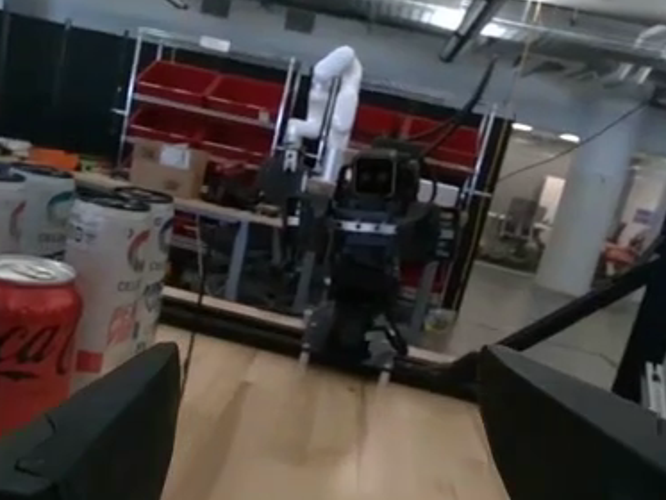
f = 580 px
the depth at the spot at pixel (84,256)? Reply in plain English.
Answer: The z-distance from the camera to the spot at pixel (84,256) is 0.39 metres.
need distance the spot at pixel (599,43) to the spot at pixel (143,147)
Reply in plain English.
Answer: The Euclidean distance from the spot at pixel (599,43) to the spot at pixel (143,147) measures 3.61 metres.
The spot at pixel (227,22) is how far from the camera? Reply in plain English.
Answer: The depth at the spot at pixel (227,22) is 4.88 metres.
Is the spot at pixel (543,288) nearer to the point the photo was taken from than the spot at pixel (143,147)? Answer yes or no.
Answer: no
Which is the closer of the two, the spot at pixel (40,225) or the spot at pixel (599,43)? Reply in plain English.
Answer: Between the spot at pixel (40,225) and the spot at pixel (599,43), the one closer to the camera is the spot at pixel (40,225).
